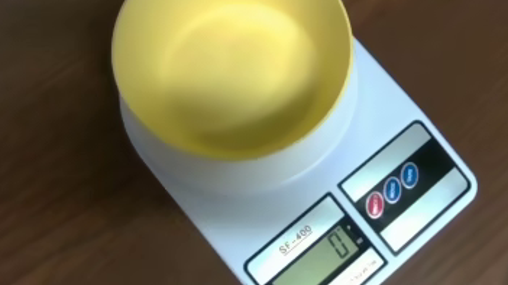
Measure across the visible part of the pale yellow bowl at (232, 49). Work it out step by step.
Real span ≈ 11.9 cm
Opposite edges: (119, 87), (344, 12)
Span in the image = √((344 − 119)² + (87 − 12)²) = 237 px
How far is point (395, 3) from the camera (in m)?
0.337
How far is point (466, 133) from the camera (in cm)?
31.9
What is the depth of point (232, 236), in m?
0.273
